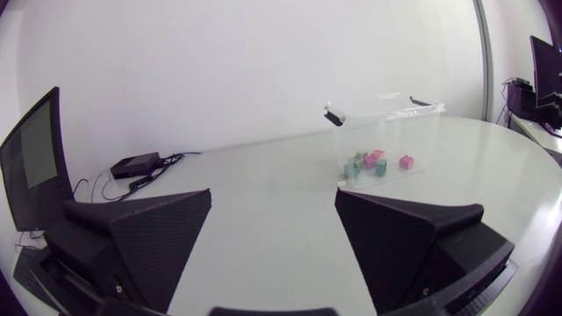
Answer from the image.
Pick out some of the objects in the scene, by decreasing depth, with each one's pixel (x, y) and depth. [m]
1. green cube: [351, 170]; 0.410 m
2. green cube: [380, 169]; 0.401 m
3. pink cube: [407, 161]; 0.398 m
4. pink cube: [371, 161]; 0.389 m
5. clear plastic bin: [385, 138]; 0.363 m

